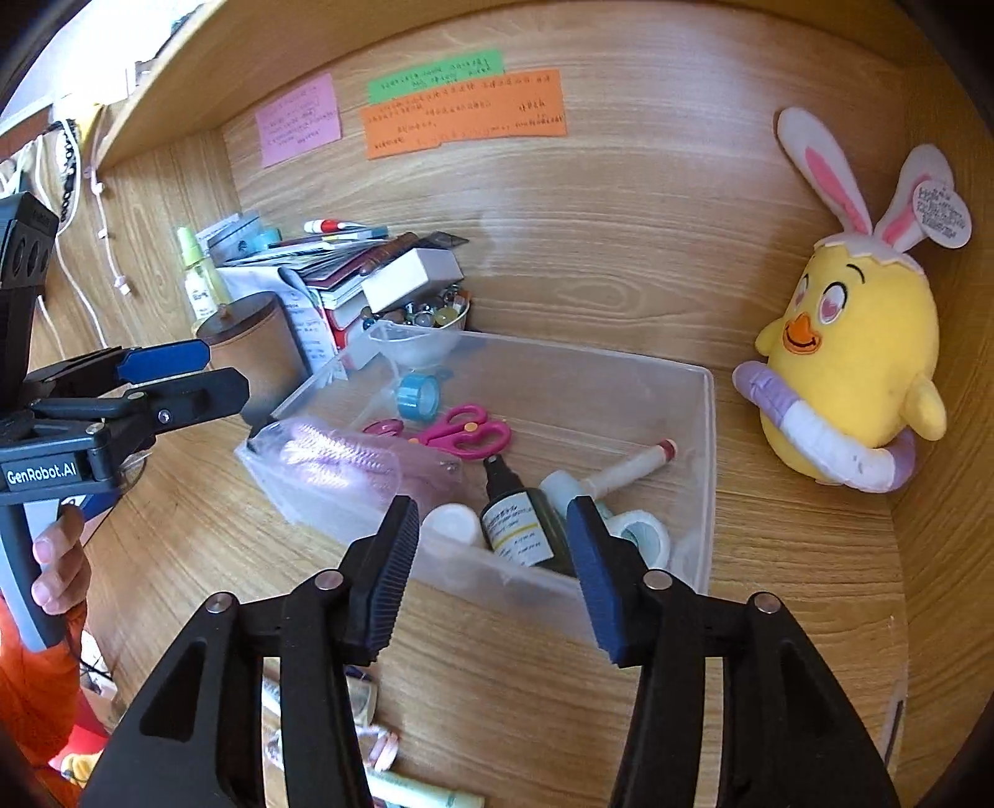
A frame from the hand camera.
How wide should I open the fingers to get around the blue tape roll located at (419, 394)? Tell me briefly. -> I'd put it at 0.036 metres.
